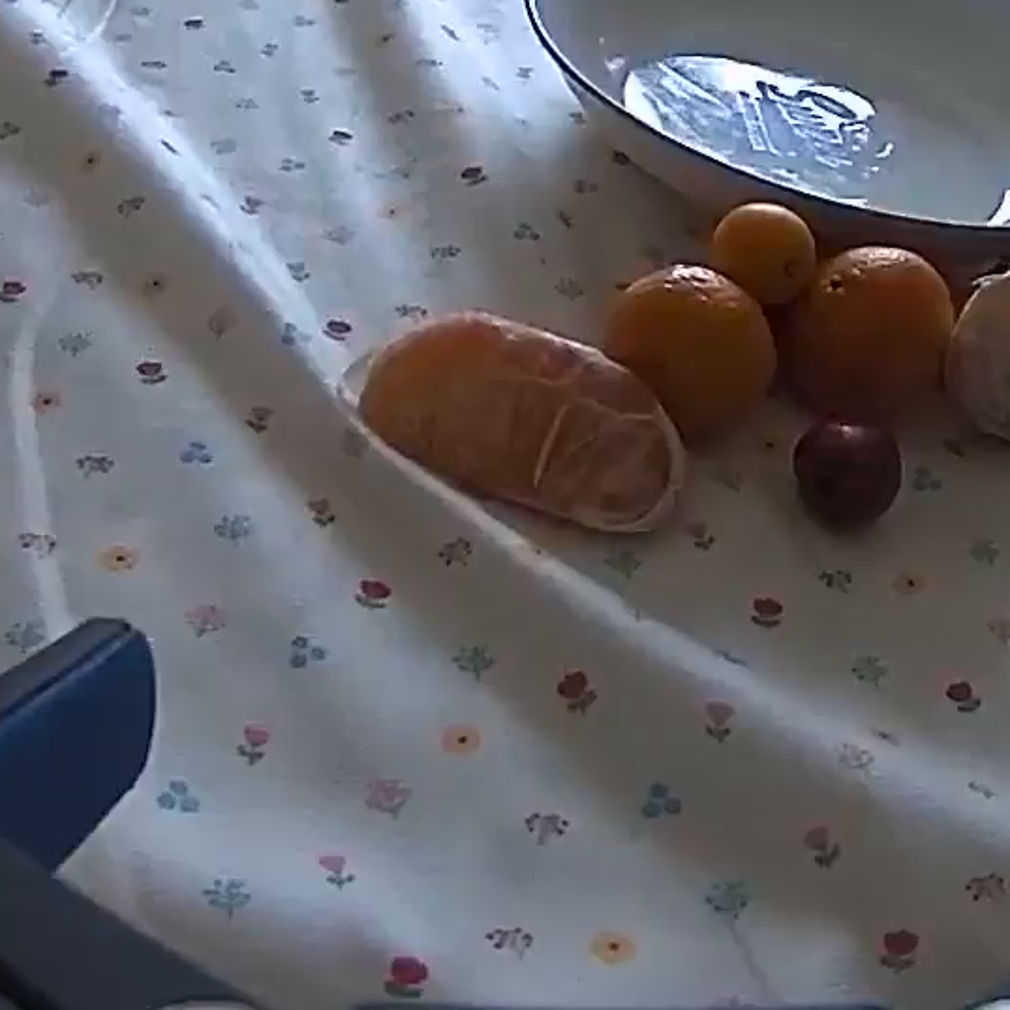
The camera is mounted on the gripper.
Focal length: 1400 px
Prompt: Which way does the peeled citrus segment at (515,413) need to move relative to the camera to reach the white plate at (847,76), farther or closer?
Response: Farther

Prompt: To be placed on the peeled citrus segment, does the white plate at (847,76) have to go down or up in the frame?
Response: Down

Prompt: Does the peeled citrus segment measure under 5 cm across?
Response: Yes

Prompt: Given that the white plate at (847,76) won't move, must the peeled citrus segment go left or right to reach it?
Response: Right

